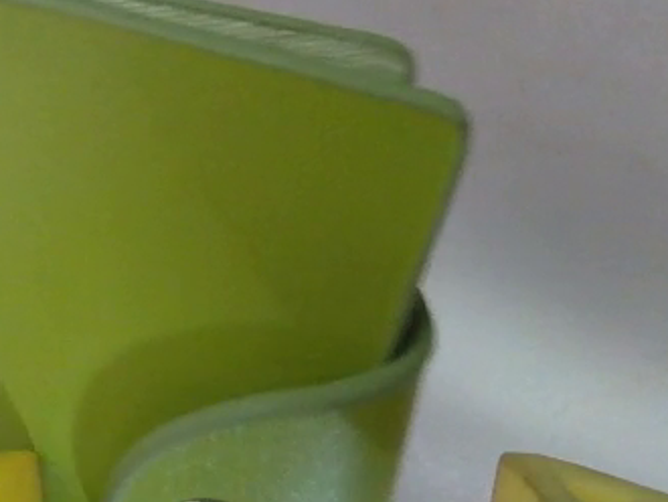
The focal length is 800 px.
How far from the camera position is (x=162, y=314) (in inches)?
3.12

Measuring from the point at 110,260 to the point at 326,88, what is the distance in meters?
0.028

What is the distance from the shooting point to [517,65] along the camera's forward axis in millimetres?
228

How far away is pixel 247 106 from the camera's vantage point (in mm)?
70

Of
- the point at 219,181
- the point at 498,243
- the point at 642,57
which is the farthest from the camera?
the point at 498,243

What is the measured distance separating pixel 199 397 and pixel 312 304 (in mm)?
16

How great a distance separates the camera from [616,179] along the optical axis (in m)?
0.215

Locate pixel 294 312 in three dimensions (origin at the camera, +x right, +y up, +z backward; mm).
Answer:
(-4, -6, -78)

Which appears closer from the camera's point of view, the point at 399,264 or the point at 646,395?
the point at 399,264

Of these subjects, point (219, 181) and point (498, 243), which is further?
point (498, 243)

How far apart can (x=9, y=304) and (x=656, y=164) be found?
174mm

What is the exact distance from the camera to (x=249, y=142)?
2.82 inches

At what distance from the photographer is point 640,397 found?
21.5 centimetres

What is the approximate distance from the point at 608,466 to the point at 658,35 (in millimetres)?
113

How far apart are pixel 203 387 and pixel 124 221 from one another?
0.063 feet

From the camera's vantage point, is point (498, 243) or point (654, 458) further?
point (498, 243)

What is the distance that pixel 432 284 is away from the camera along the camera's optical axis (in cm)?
24.8

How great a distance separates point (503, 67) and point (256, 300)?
0.564 ft

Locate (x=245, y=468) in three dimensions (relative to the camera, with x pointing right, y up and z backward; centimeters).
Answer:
(-0.9, -2.2, -8.2)

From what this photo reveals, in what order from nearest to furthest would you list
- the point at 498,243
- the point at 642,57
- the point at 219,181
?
the point at 219,181, the point at 642,57, the point at 498,243

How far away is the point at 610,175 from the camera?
0.215 meters

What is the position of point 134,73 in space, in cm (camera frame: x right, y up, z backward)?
(-1.8, 1.6, -7.0)

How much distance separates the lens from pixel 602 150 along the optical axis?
21.6 cm
